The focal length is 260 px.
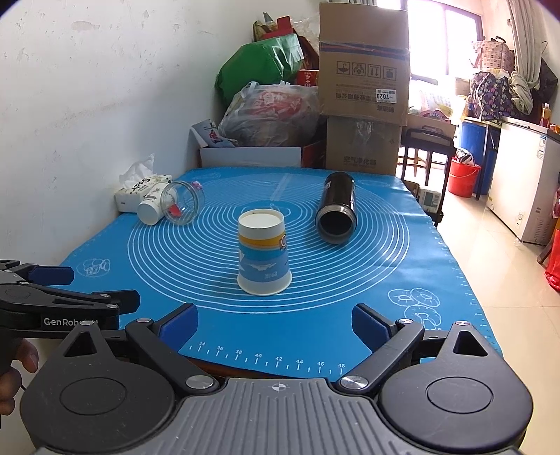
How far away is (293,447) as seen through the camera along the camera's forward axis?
0.122 feet

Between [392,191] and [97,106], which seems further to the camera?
[392,191]

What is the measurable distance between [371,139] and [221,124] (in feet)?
1.734

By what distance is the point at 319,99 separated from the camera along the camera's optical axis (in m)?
0.659

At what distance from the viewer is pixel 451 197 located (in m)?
1.930

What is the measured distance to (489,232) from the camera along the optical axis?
4.564 ft

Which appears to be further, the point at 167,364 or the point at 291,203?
the point at 291,203

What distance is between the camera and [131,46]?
43.5 cm

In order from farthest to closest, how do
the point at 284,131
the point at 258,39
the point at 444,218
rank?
the point at 444,218 → the point at 258,39 → the point at 284,131

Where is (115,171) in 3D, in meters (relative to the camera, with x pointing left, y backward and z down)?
(0.392, -0.514, -0.176)

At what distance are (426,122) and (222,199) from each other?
0.709 metres

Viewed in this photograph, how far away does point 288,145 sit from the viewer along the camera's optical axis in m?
0.811

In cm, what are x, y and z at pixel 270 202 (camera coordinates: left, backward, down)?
(2.1, -56.0, -9.4)

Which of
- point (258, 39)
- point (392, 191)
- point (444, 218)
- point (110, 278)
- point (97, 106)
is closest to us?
point (110, 278)

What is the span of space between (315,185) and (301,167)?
0.570 feet

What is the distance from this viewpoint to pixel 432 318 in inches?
10.14

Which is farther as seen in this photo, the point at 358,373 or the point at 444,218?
the point at 444,218

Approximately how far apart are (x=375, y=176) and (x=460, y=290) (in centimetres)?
52.2

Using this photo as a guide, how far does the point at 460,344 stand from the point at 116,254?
46.8 cm

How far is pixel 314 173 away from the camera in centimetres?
74.6

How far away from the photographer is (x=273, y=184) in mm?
660

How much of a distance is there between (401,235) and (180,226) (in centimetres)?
40.4

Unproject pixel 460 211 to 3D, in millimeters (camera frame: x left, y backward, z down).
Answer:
(-1386, -1662, -259)
